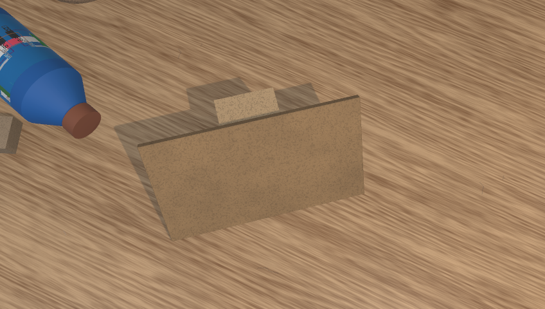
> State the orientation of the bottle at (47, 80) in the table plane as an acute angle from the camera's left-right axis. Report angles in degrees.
40
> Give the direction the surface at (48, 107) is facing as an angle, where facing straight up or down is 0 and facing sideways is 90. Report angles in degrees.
43
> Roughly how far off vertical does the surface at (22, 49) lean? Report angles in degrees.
66
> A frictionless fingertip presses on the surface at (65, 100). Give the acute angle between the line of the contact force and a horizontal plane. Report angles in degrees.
55
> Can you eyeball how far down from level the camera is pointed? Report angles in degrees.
74
